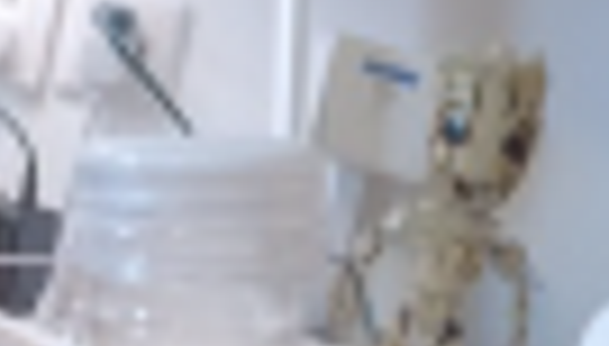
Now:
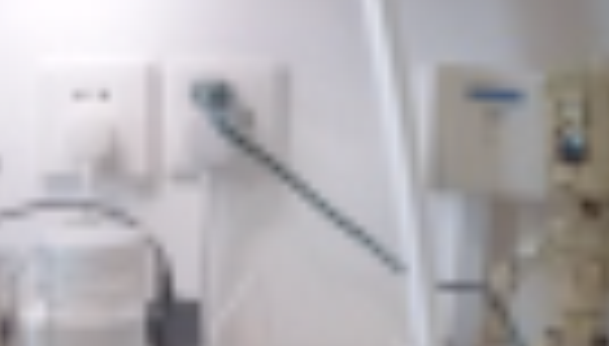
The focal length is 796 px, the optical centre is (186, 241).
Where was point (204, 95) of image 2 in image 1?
[106, 17]
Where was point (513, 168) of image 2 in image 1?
[395, 148]
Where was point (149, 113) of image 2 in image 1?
[50, 26]
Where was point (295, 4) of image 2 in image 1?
out of view
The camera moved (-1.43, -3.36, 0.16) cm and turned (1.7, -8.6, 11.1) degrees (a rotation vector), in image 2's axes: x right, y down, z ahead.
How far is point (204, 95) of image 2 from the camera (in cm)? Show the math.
Match in image 1: (106, 17)
Lens distortion: too large to triangulate
Estimated depth ≈ 54.2 cm
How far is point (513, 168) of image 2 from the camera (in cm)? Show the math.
Match in image 1: (395, 148)
Lens distortion: too large to triangulate
Estimated depth ≈ 50.6 cm
